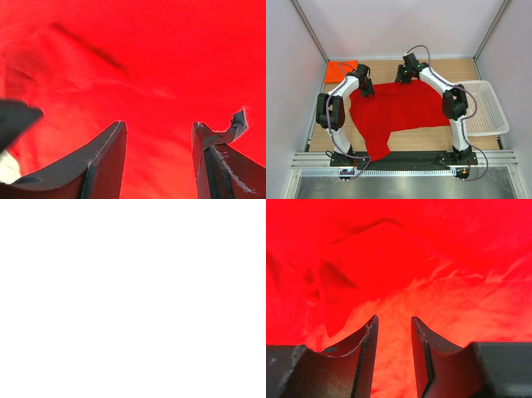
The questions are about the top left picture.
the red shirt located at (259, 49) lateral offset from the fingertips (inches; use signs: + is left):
-3
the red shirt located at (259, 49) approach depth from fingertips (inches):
3
